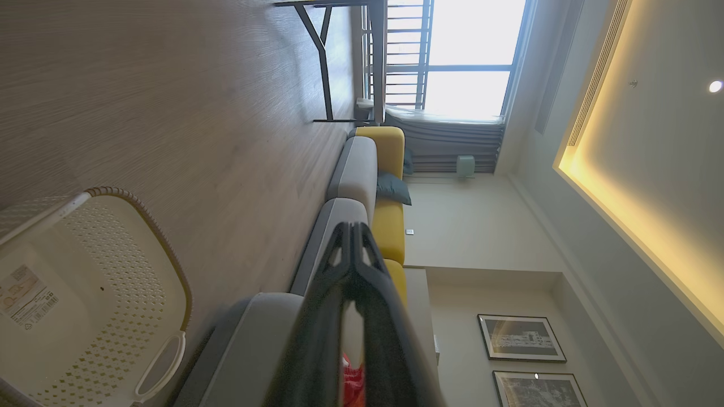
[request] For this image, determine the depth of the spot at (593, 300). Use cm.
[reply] 214.4cm.
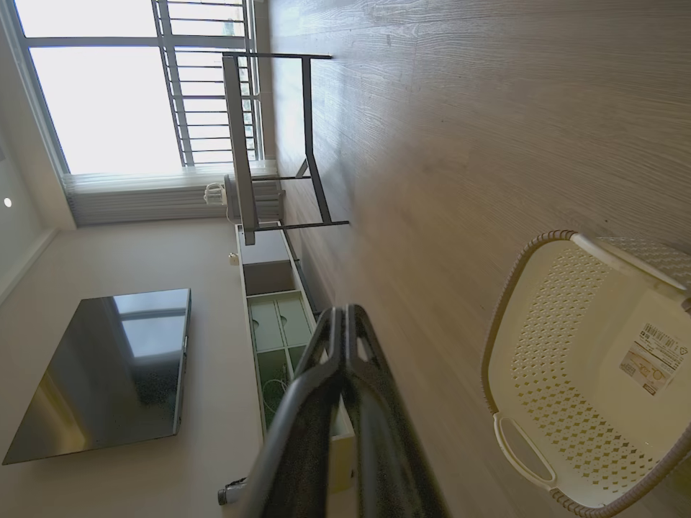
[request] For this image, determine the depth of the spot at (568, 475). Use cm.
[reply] 43.3cm.
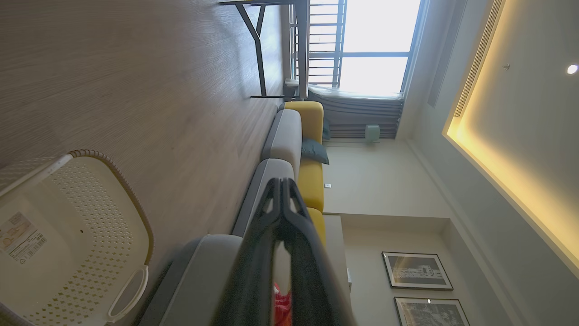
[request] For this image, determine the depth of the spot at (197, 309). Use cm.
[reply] 59.0cm.
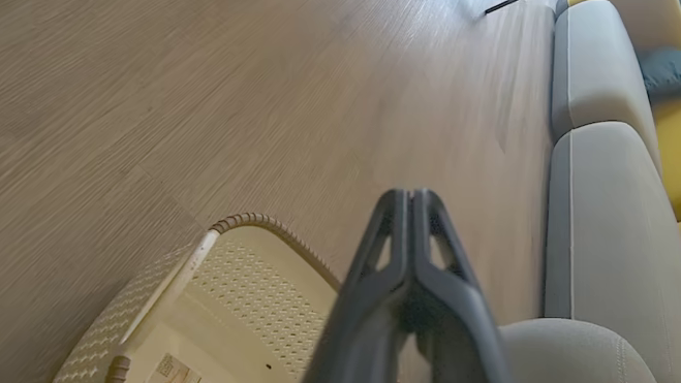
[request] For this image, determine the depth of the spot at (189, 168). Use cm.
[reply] 63.7cm.
